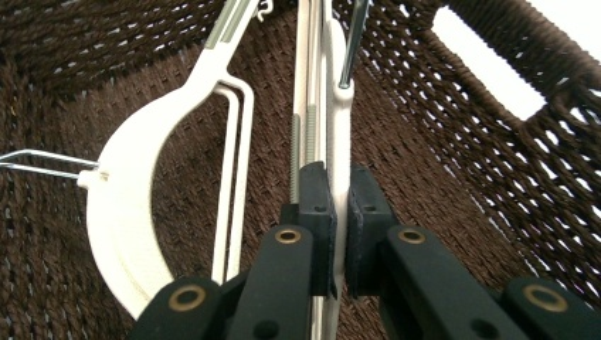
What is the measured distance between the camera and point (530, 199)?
0.602 ft

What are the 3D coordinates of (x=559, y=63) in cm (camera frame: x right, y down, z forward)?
(11.3, -4.7, 13.4)

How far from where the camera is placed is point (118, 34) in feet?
0.780

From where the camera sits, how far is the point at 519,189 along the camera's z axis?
0.615 ft

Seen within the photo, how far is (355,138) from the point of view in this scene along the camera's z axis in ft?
0.804

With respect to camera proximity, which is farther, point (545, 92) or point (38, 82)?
point (38, 82)

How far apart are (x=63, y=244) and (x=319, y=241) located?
7.17 inches

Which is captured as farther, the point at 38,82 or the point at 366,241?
the point at 38,82

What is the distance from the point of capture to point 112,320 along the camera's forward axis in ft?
0.635

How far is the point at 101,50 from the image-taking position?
24.0cm

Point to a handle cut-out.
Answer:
[489, 61]

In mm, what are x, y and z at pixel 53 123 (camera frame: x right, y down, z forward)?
(-193, -36, 237)

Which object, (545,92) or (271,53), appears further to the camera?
(271,53)

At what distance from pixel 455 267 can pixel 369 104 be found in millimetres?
210

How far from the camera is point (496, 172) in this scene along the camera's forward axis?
19.8 cm

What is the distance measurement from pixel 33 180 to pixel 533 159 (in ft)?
0.952

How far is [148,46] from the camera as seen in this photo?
0.841 feet

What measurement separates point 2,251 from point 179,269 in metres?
0.094
